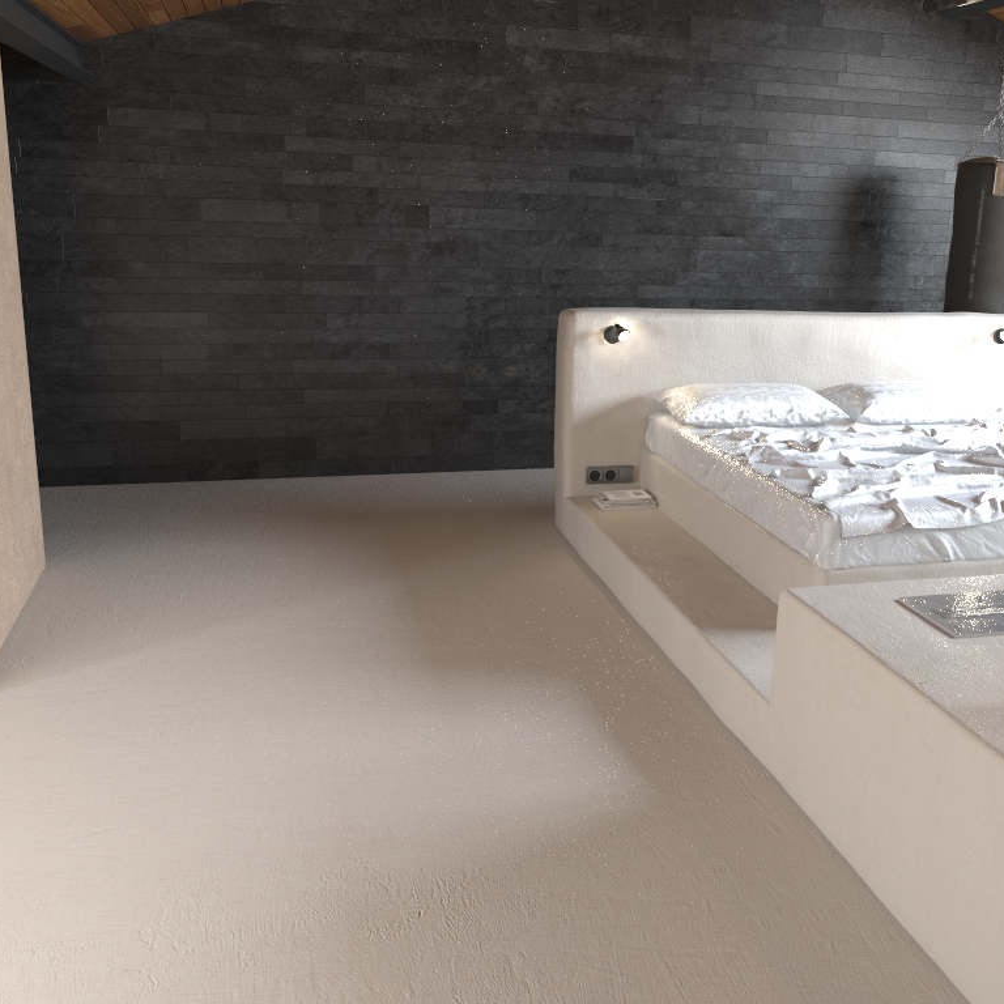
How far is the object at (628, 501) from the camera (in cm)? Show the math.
Opposite edges: (592, 500), (654, 498)
True span ≈ 29.8 cm
Span in pixels = sqrt((654 - 592)^2 + (500 - 498)^2) = 62 px
Focal length ≈ 1160 px
Distance = focal length * true span / span in pixels = 1160 * 29.8 / 62 = 557.5 cm
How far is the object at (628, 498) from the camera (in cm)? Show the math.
Opposite edges: (594, 499), (654, 498)
True span ≈ 29.0 cm
Span in pixels = sqrt((654 - 594)^2 + (499 - 498)^2) = 60 px
Distance = focal length * true span / span in pixels = 1160 * 29.0 / 60 = 560.7 cm
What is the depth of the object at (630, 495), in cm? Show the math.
Opposite edges: (599, 497), (652, 495)
True span ≈ 25.7 cm
Span in pixels = sqrt((652 - 599)^2 + (497 - 495)^2) = 53 px
Distance = focal length * true span / span in pixels = 1160 * 25.7 / 53 = 562.5 cm
